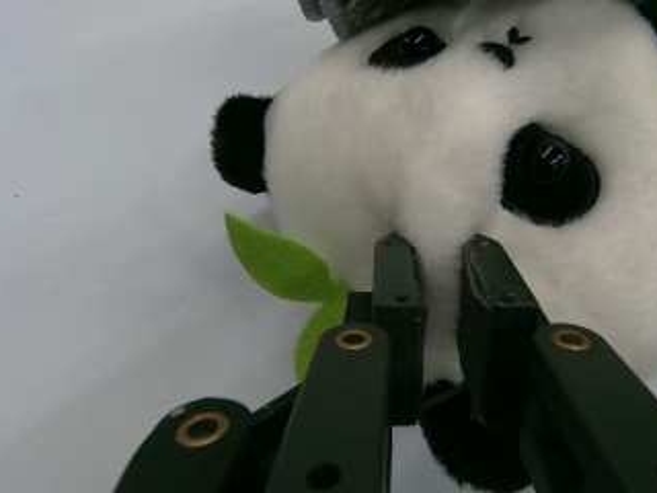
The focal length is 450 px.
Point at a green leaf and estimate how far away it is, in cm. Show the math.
Pixel: (282, 263)
Opposite edges: (267, 289), (291, 241)
Span in the image = sqrt((291 - 267)^2 + (289 - 241)^2) = 54 px
Actual span ≈ 1.7 cm
Depth = focal length * actual span / span in the image = 450 * 1.7 / 54 = 14.2 cm
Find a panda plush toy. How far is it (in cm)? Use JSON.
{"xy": [600, 130], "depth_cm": 11.0}
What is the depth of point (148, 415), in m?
0.134
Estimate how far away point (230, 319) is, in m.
0.155
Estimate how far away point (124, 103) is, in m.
0.195
